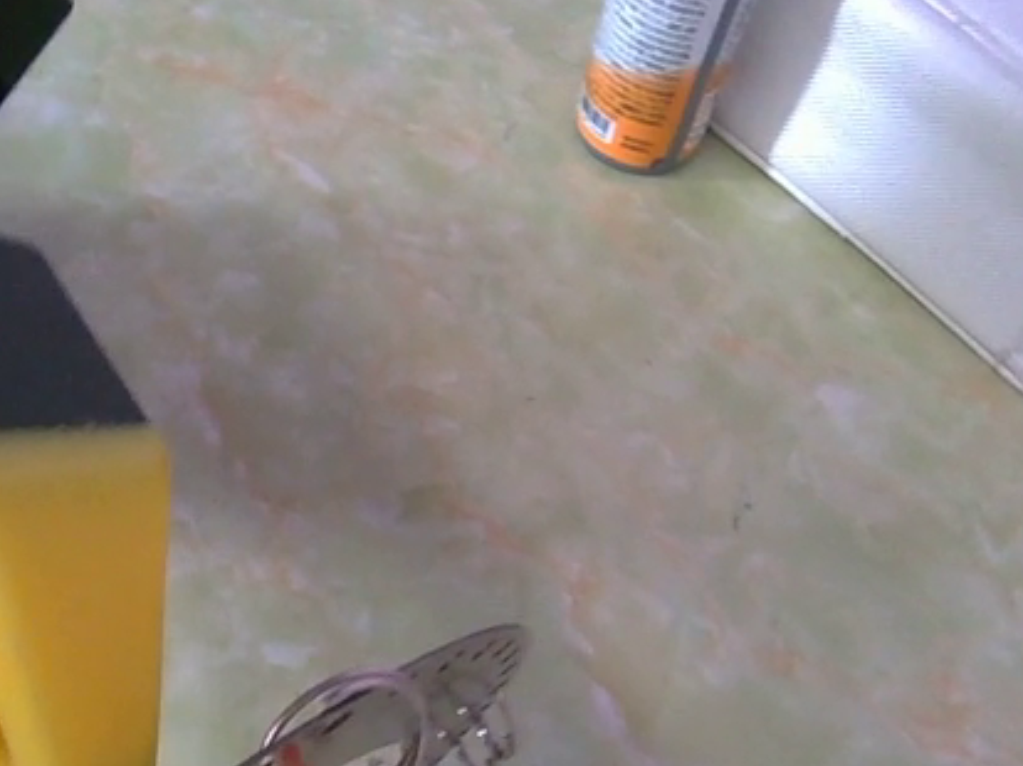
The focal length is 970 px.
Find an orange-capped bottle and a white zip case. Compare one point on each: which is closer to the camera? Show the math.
Orange-capped bottle: at (670, 38), depth ≈ 33.8 cm
White zip case: at (1021, 149), depth ≈ 30.6 cm
Comparison: 30.6 < 33.8
Answer: white zip case
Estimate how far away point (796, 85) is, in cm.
36.1
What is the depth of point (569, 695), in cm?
27.7
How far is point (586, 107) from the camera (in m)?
0.381
